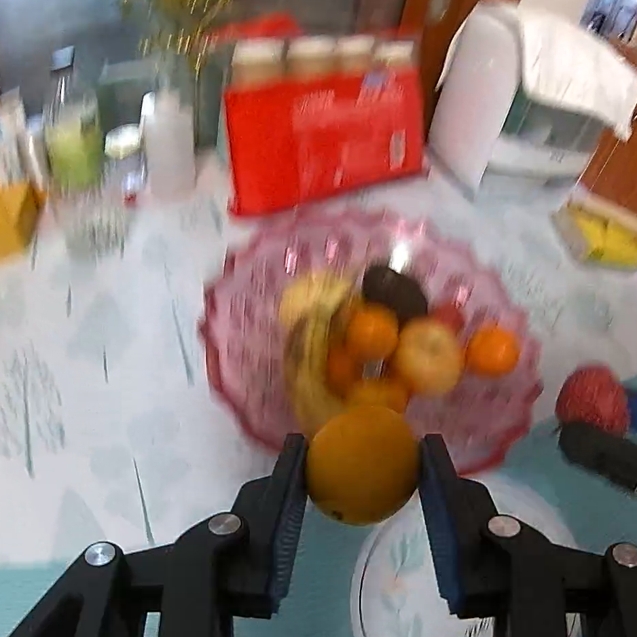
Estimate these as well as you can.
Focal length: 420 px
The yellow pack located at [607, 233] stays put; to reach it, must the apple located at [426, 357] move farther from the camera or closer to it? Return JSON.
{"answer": "farther"}
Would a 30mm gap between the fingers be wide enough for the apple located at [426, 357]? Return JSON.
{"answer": false}
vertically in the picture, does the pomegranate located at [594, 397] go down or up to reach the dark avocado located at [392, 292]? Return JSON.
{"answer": "up"}
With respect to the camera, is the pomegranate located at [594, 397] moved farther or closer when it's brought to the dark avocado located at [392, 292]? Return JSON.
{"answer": "farther"}
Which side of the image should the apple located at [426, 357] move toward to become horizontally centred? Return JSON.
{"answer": "left"}
